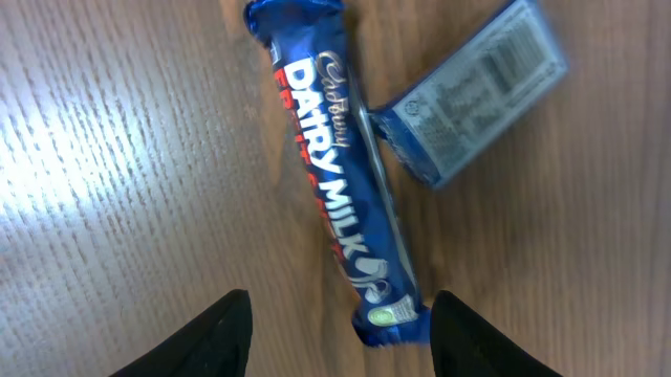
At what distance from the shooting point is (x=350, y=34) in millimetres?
141

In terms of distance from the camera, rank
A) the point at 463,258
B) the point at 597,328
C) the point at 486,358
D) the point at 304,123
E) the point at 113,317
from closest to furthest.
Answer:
the point at 486,358, the point at 304,123, the point at 113,317, the point at 463,258, the point at 597,328

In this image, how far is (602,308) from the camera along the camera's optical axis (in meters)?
0.20

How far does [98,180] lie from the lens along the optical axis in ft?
0.43

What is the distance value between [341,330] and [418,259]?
0.167ft

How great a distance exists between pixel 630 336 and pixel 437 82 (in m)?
0.21

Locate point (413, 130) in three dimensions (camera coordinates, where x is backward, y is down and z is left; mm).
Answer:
(-129, -22, -29)

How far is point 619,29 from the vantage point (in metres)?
0.17

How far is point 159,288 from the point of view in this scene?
0.468 ft

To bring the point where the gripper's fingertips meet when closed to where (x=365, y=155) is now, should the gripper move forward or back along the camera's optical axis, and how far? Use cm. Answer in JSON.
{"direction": "forward", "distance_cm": 3.4}

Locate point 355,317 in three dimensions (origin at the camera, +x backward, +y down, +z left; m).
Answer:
(-0.152, 0.057, -0.008)

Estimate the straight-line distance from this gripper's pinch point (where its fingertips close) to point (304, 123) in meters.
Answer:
0.06

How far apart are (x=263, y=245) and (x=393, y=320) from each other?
6.3 centimetres

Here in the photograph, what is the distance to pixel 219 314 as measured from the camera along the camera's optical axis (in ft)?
0.25

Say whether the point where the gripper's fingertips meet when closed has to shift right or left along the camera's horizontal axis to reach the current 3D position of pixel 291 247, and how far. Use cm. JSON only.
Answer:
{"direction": "left", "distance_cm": 1.9}

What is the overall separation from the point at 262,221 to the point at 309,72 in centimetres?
6.6

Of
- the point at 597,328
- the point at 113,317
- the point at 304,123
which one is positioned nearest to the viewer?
the point at 304,123

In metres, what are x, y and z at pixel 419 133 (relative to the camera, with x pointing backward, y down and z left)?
(-0.130, -0.021, -0.031)

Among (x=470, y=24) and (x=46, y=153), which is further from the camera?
(x=470, y=24)

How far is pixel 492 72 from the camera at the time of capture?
132 mm

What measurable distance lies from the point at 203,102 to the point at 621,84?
203 mm

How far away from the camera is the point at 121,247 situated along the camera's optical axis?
13.7 cm

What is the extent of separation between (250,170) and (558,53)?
13.5 centimetres

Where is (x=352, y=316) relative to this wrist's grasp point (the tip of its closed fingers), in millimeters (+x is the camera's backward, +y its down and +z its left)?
(-59, 24, -8)

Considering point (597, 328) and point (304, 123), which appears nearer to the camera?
point (304, 123)

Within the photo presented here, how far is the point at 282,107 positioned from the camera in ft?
0.46

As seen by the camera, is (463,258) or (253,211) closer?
(253,211)
